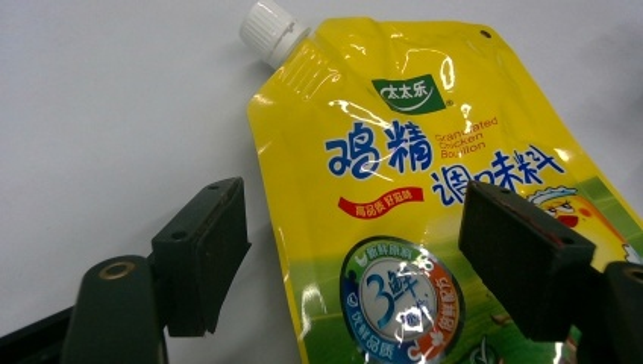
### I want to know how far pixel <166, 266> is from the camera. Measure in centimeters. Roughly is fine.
7 centimetres.

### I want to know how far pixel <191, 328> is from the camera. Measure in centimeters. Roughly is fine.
7 centimetres.

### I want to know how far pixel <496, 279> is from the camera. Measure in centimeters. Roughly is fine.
9 centimetres.

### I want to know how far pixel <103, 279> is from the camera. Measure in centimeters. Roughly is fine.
6 centimetres.

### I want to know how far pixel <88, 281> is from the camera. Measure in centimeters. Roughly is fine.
6 centimetres.

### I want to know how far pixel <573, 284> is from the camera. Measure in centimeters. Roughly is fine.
7 centimetres.

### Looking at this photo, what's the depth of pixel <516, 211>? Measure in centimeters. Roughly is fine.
8 centimetres.

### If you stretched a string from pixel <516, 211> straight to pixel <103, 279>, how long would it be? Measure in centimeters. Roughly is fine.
9 centimetres.

